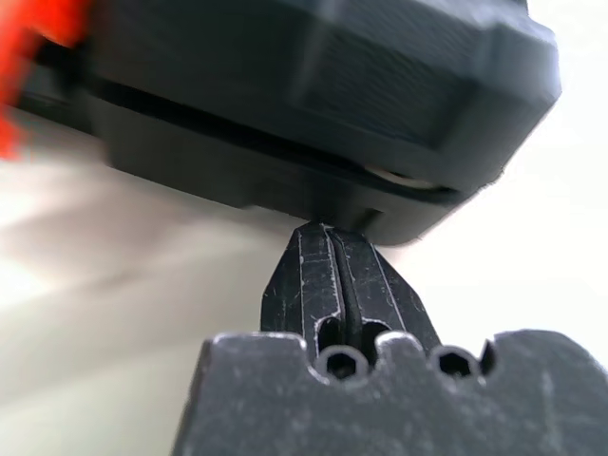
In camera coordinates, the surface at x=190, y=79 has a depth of 6.1cm.
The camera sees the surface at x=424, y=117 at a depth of 6.2cm.
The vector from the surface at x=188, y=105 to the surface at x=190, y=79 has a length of 0.5cm.
